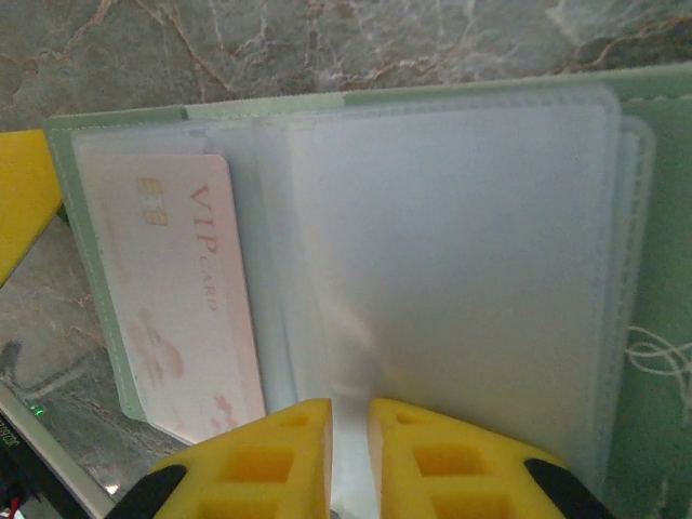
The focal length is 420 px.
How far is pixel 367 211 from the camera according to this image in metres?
0.07

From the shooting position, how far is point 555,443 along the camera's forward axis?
70 mm

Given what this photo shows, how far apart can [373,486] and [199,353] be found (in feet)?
0.18

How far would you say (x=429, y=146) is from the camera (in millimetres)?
66

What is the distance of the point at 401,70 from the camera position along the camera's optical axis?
70 mm

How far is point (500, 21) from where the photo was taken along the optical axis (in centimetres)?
6.0

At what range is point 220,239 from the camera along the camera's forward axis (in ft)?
0.31

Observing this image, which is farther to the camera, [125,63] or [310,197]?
[125,63]

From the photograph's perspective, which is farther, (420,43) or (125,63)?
(125,63)

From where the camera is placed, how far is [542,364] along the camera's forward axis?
0.218 feet

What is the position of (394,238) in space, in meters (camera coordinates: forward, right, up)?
(0.074, 0.008, 0.003)

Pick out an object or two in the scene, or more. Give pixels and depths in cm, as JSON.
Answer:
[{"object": "card holder", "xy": [119, 119], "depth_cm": 11.6}]

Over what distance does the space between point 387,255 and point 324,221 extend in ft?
0.05

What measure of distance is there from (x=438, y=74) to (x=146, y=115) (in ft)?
0.26

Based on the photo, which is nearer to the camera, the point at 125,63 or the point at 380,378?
the point at 380,378

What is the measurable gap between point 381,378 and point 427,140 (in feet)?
0.16

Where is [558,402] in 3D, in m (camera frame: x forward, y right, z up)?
(0.067, 0.033, -0.023)

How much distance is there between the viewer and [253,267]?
0.311 feet
